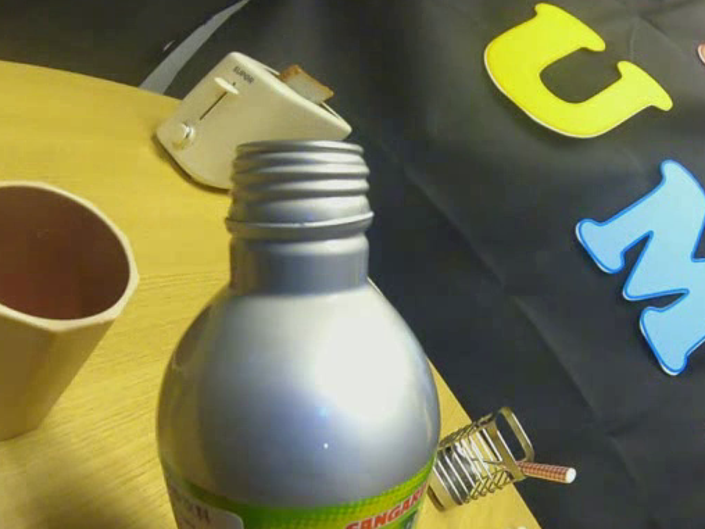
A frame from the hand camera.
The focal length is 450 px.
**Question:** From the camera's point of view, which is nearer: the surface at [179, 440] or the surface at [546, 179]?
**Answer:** Should be the surface at [179, 440].

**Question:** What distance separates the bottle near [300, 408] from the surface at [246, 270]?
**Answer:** My estimate is 3.2 cm.

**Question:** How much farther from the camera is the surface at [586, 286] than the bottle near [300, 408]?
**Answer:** Looks like 62.0 cm.

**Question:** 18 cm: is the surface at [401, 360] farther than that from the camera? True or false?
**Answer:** False

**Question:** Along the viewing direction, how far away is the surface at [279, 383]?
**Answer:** 7.4 cm or so.

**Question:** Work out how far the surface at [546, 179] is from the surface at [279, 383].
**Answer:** 76.7 cm

